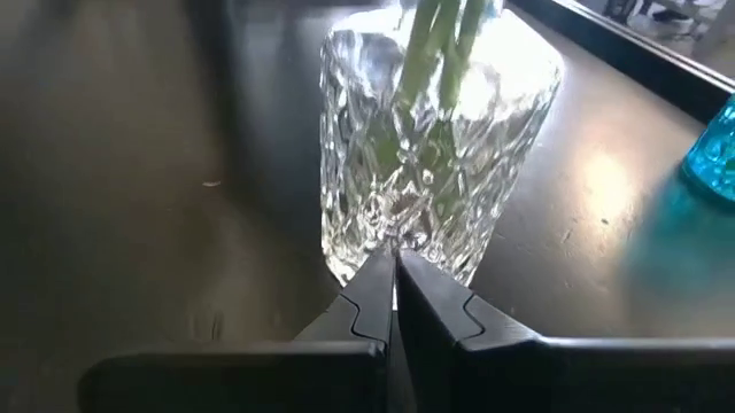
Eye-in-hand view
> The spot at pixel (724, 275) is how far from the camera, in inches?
I'd say 6.2 inches.
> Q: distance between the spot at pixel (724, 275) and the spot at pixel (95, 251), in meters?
That's roughly 0.257 meters.
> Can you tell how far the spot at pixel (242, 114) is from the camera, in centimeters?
22.2 centimeters or so.
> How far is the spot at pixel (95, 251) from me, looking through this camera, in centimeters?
Depth: 14.3 centimeters.
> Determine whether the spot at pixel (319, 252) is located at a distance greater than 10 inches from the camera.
No.
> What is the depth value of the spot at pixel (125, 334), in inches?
It's roughly 4.8 inches from the lens.
